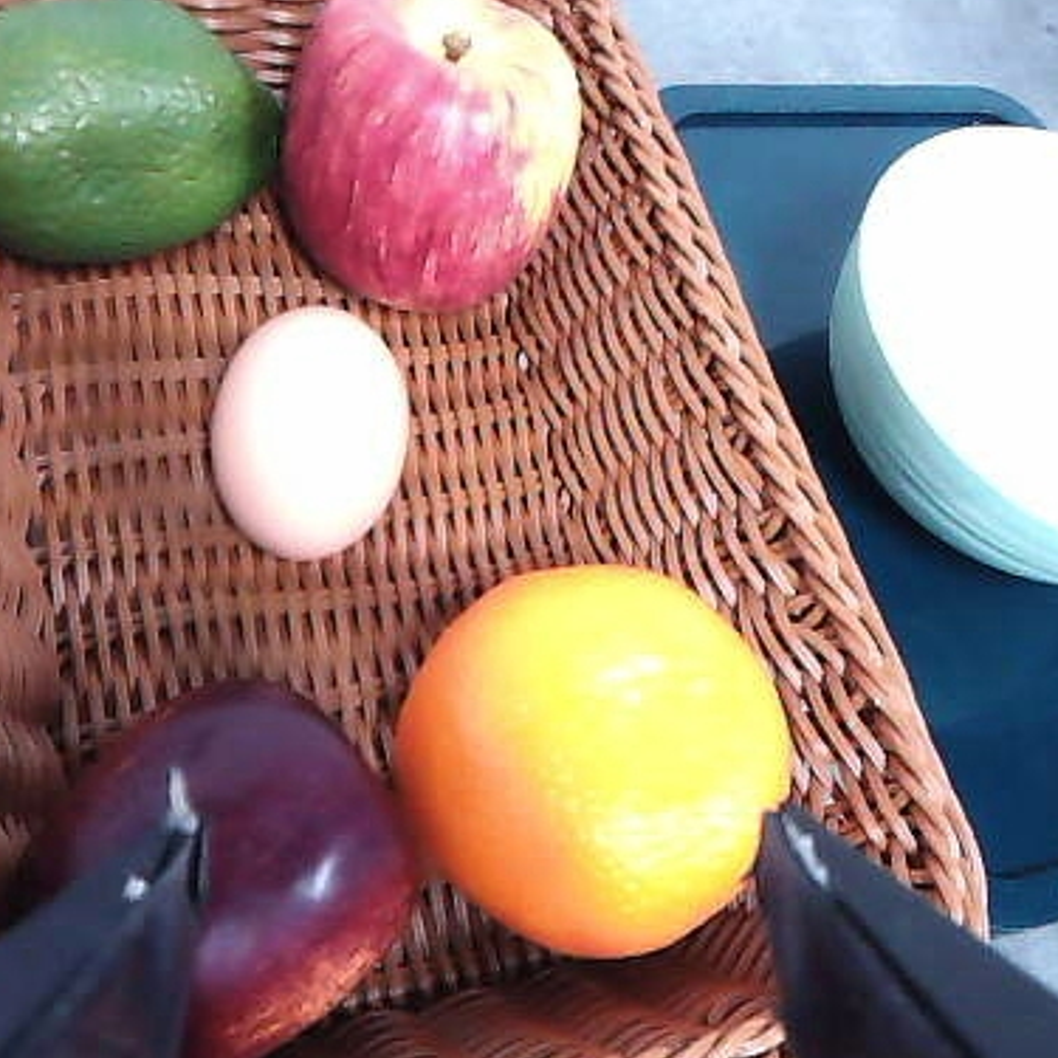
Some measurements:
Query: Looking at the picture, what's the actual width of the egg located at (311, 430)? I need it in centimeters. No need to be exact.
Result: It measures about 4 cm.
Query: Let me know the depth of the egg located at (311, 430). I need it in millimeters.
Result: I'd say 272 mm.
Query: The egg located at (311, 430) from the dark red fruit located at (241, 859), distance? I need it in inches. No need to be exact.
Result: Straight line: 4 in.
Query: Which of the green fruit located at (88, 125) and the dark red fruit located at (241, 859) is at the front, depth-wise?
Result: The dark red fruit sits closer.
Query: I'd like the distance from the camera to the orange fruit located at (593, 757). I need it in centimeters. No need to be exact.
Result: It's about 23 cm away.
